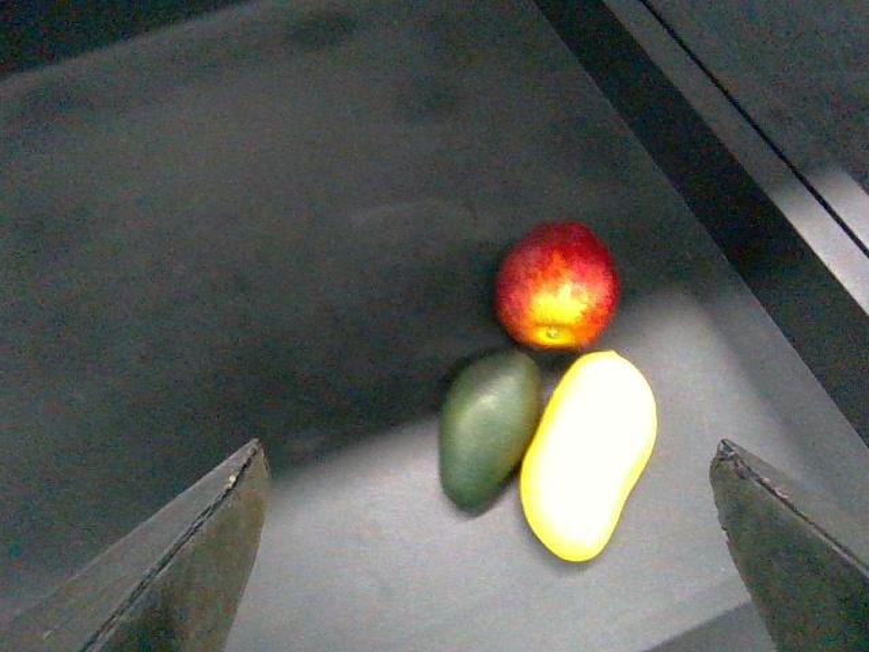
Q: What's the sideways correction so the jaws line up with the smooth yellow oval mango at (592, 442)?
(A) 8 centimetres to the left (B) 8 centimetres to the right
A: B
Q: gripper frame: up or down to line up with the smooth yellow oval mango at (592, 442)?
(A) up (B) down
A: B
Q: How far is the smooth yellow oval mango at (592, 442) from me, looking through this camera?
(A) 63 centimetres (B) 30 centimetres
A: B
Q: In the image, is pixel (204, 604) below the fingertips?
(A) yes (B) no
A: A
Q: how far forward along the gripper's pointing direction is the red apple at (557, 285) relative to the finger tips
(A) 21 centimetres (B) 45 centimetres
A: A
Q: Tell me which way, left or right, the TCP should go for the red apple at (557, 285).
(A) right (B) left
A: A
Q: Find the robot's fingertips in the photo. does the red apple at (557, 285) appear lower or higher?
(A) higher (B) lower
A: A
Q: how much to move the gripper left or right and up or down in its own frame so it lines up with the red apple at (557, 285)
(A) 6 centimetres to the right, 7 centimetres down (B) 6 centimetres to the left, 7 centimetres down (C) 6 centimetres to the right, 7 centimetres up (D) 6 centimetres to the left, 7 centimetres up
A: A
